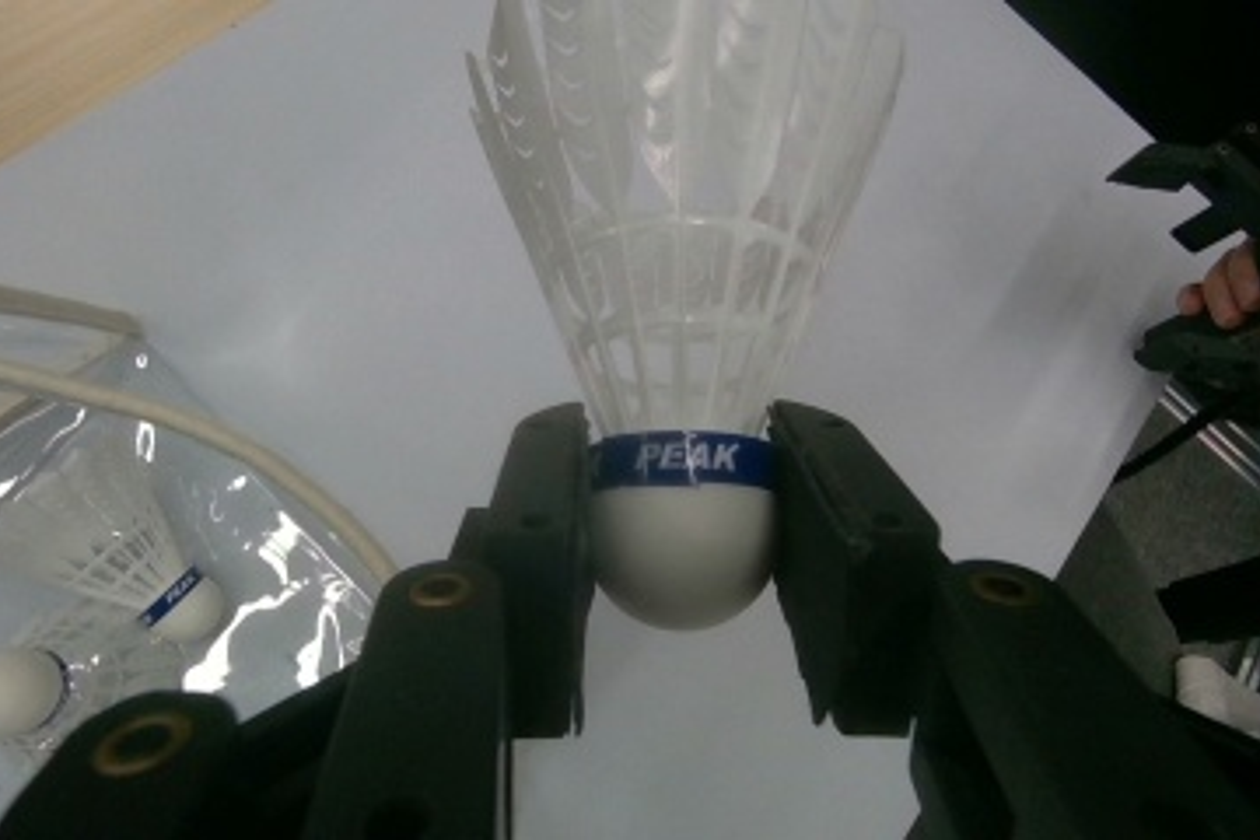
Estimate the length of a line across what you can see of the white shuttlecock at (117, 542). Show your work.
Actual size ≈ 4.7 cm
Endpoints: (94, 597), (146, 479)
Size in pixels = √((146 − 94)² + (597 − 479)²) = 129 px
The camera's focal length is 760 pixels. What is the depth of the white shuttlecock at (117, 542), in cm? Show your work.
Depth = focal length × actual size ÷ size in pixels = 760 × 4.7 ÷ 129 = 27.7 cm
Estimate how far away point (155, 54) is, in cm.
35.6
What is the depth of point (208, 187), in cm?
34.4
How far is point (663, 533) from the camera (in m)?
0.092
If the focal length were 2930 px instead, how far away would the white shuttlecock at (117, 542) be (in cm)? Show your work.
Depth = focal length × actual size ÷ size in pixels = 2930 × 4.7 ÷ 129 = 106.8 cm
